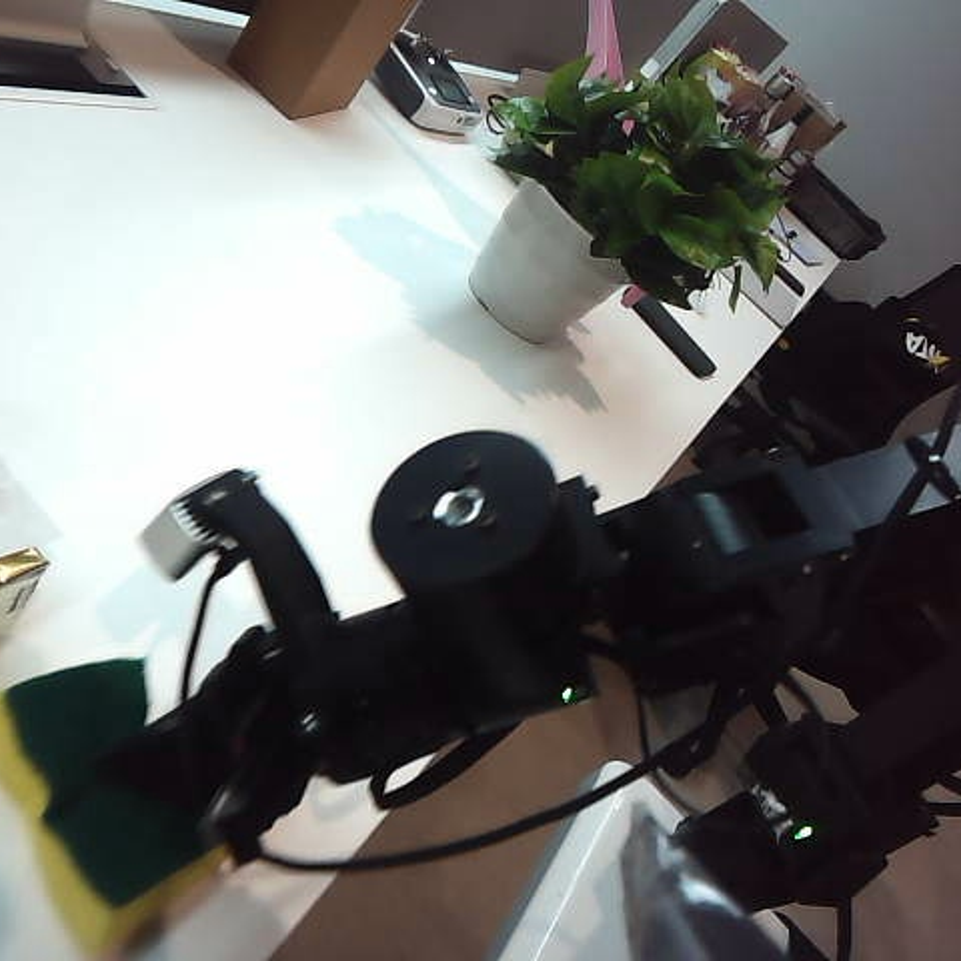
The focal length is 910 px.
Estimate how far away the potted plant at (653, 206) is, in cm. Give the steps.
Physical size ~ 23.4 cm
Endpoints: (515, 196), (770, 216)
Size in the image = sqrt((770 - 515)**2 + (216 - 196)**2) = 256 px
Distance = focal length * physical size / size in the image = 910 * 23.4 / 256 = 83.2 cm
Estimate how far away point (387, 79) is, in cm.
123.5
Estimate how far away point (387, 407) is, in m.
0.714
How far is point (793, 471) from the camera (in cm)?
32.4
